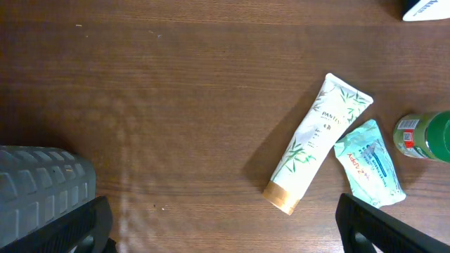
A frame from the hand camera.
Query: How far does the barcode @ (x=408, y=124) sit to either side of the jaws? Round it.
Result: 26 centimetres right
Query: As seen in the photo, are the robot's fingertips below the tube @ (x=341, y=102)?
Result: yes
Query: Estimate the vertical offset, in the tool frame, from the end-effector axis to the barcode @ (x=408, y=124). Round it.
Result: 7 centimetres down
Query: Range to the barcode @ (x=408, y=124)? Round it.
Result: around 32 centimetres
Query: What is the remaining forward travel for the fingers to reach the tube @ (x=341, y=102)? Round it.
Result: around 24 centimetres
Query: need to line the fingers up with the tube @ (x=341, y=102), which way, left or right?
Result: right
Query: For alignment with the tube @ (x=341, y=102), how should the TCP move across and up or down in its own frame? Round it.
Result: 17 centimetres right / 4 centimetres down
